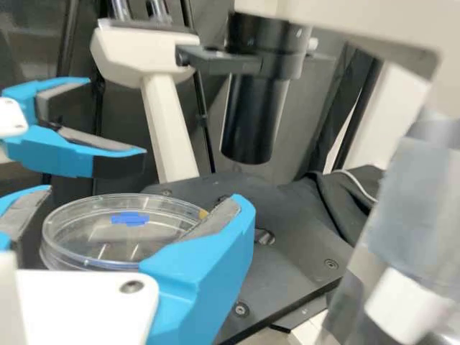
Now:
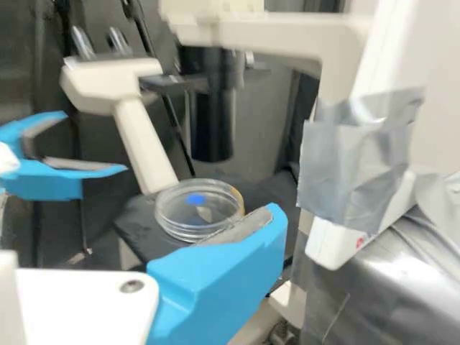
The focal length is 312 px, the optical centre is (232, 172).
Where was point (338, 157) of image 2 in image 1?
[448, 195]
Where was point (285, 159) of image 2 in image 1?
[309, 166]
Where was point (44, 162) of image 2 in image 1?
[58, 131]
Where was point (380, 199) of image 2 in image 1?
out of view
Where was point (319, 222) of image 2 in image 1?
[398, 279]
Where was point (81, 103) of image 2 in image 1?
[108, 71]
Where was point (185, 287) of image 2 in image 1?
on the gripper
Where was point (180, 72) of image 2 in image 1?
[227, 48]
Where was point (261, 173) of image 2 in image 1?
[282, 175]
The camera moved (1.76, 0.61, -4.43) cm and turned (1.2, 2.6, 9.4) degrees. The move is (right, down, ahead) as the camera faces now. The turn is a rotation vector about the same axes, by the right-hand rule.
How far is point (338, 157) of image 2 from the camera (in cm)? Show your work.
Match in image 1: (448, 195)
Lens distortion: small
With the camera's turn undone = (448, 195) rotated by (-1.2, -2.6, -9.4) degrees = (429, 167)
Shift in x = 429 − 338 = 91 px
Pixels from centre = 429 − 232 = 197 px
Depth = (focal length × move right − pixels from centre × move ahead) ÷ shift = (312 × 1.76 − 197 × (-4.43)) ÷ 91 = (549.12 − (-872.71)) ÷ 91 = 1421.83 ÷ 91 = 15.6 cm
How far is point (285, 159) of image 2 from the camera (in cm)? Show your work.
Match in image 1: (309, 166)
Lens distortion: small
With the camera's turn undone = (309, 166) rotated by (-1.2, -2.6, -9.4) degrees = (293, 161)
Shift in x = 293 − 285 = 8 px, too small to triangulate
Depth ≈ 116.3 cm
